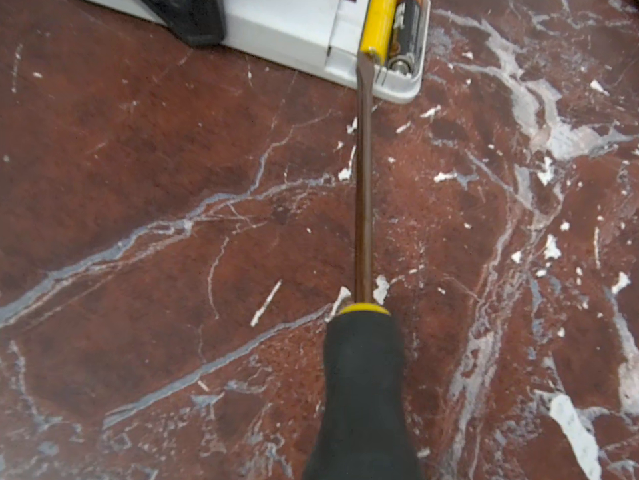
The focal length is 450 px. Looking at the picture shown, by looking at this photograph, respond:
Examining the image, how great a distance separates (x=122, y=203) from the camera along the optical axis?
5.58 inches

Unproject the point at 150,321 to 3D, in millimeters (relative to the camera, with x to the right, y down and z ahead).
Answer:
(-46, 22, 127)

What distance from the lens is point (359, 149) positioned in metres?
0.15

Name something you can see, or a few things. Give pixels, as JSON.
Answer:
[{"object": "screwdriver", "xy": [361, 394]}]

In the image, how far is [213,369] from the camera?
0.12 meters

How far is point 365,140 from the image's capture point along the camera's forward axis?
0.15 m

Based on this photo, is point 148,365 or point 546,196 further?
point 546,196

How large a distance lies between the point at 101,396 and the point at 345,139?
0.11 m

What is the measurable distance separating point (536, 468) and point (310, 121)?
12.9 cm

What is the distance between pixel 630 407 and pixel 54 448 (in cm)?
16.8

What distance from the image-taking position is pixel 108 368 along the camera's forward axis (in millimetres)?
120

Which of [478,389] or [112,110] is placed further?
[112,110]

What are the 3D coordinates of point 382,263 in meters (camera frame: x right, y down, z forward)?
(0.021, 0.008, 0.145)

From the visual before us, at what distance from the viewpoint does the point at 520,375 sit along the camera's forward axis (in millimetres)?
134

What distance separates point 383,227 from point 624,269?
93 millimetres

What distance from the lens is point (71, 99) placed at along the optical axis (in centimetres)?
15.6

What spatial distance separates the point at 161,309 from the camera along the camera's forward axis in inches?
5.06

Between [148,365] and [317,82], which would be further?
[317,82]
